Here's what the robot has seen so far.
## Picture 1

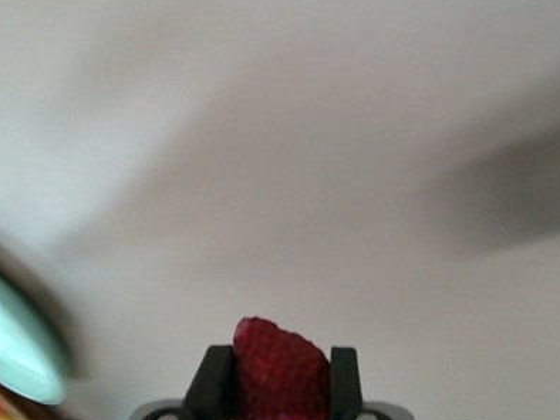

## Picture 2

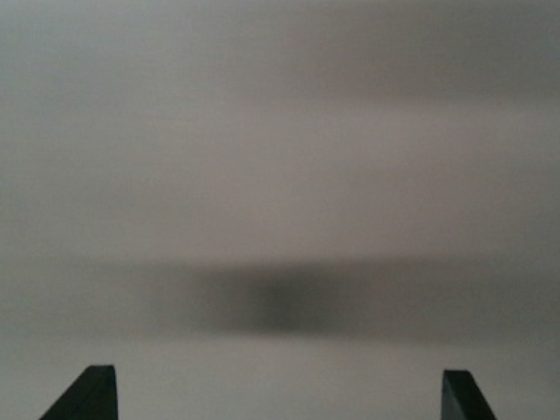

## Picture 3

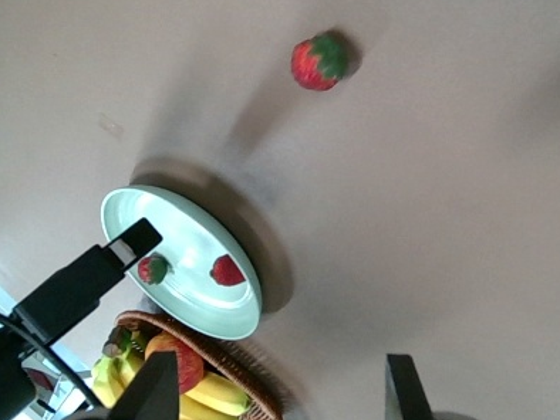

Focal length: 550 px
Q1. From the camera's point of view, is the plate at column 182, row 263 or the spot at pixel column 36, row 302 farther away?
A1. plate at column 182, row 263

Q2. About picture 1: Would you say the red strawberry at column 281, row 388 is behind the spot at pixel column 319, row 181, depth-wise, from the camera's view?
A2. no

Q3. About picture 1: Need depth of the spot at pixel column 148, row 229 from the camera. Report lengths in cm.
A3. 35.0

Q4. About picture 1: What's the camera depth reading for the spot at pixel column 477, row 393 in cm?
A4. 28.2

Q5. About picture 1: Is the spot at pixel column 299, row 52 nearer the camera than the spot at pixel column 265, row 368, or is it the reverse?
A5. spot at pixel column 265, row 368

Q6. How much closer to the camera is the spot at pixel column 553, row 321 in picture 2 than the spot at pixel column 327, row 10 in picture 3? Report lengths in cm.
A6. 11.9

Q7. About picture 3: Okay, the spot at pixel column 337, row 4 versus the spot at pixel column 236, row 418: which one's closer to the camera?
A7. spot at pixel column 337, row 4

